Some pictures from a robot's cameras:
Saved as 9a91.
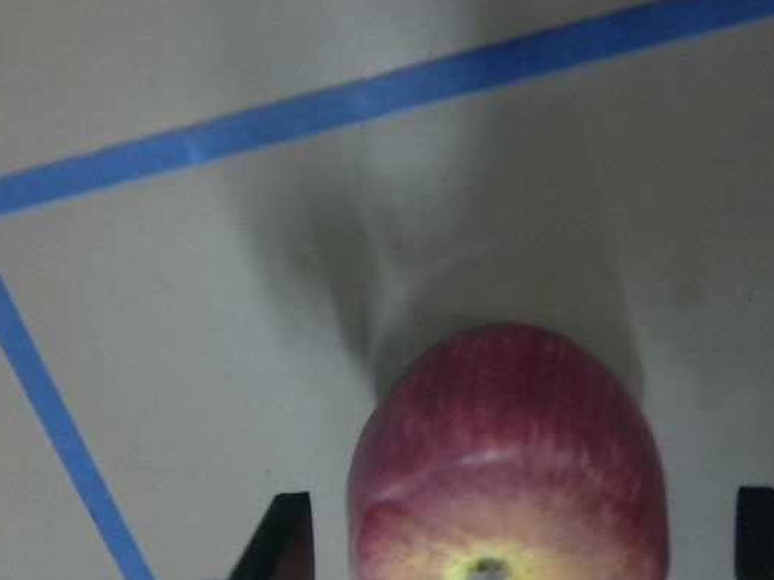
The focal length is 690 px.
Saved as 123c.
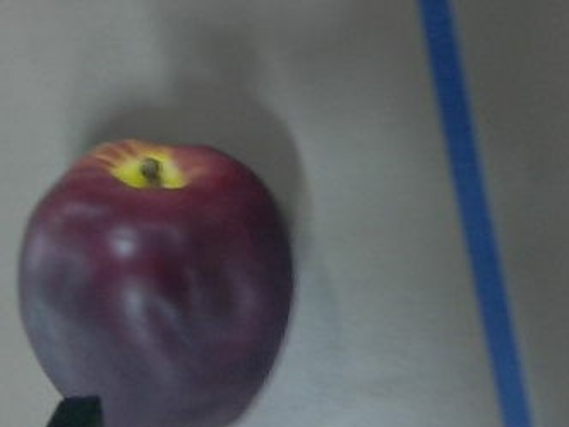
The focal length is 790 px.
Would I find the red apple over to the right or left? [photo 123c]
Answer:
left
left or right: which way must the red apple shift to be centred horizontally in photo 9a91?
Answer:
left
